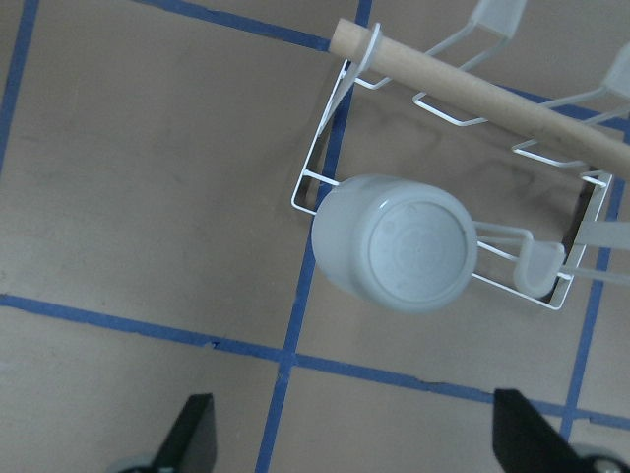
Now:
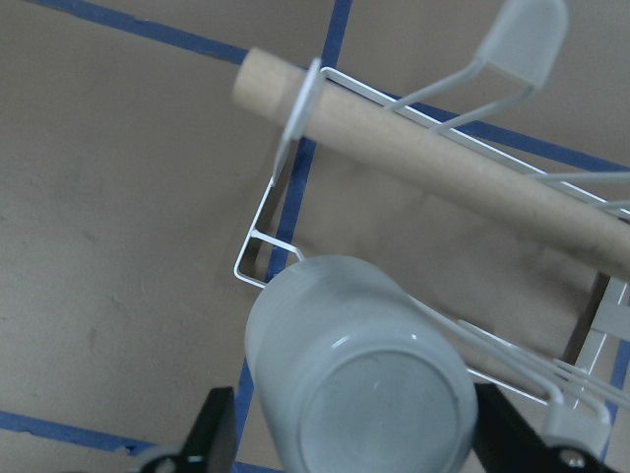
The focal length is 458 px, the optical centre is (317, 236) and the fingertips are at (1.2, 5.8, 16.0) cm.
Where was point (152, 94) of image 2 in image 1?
[222, 67]
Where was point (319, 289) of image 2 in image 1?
[372, 182]
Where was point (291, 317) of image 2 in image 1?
[356, 198]
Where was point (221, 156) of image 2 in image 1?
[277, 113]
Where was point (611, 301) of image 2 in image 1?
[589, 219]
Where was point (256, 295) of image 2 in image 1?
[308, 220]
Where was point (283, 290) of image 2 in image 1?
[345, 190]
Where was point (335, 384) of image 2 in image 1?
[391, 223]
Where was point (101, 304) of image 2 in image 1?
[190, 232]
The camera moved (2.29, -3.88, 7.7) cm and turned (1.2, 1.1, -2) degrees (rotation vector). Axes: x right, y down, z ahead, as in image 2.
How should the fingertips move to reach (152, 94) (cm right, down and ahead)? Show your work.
Same point in image 1: (222, 67)
Lens distortion: small
Without the rotation = (222, 67) rotated by (-1.2, -1.1, 2) degrees = (219, 74)
Shift in x = 219 − 152 = 67 px
Pixels from centre = 219 − 317 = -98 px
Depth = (focal length × move right − pixels from centre × move ahead) ÷ shift = (458 × 2.29 − (-98) × 7.7) ÷ 67 = (1048.82 − (-754.6)) ÷ 67 = 1803.42 ÷ 67 = 26.9 cm
Right of the camera = (x − centre x) × depth ÷ focal length = (152 − 317) × 26.9 ÷ 458 = -9.7 cm
Down from the camera = (y − centre y) × depth ÷ focal length = (94 − 236) × 26.9 ÷ 458 = -8.3 cm
From the fingertips = (right, down, depth) − fingertips = (-9.7, -8.3, 26.9) − (1.2, 5.8, 16.0) = (-10.9, -14.1, 10.9) cm
Would closing now pinch that exact spot? no
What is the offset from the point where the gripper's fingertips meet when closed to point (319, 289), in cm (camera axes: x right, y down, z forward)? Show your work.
Same point in image 1: (372, 182)
Lens distortion: small
Without the rotation = (372, 182) rotated by (-1.2, -1.1, 2) degrees = (365, 194)
Shift in y = 194 − 289 = -95 px
Pixels from centre = 194 − 236 = -42 px
Depth = (focal length × move down − pixels from centre × move ahead) ÷ shift = (458 × (-3.88) − (-42) × 7.7) ÷ (-95) = (-1777.04 − (-323.4)) ÷ (-95) = -1453.64 ÷ (-95) = 15.3 cm
Right of the camera = (x − centre x) × depth ÷ focal length = (319 − 317) × 15.3 ÷ 458 = 0.1 cm
Down from the camera = (y − centre y) × depth ÷ focal length = (289 − 236) × 15.3 ÷ 458 = 1.8 cm
From the fingertips = (right, down, depth) − fingertips = (0.1, 1.8, 15.3) − (1.2, 5.8, 16.0) = (-1.1, -4.0, -0.7) cm
Would closing now pinch that exact spot? no
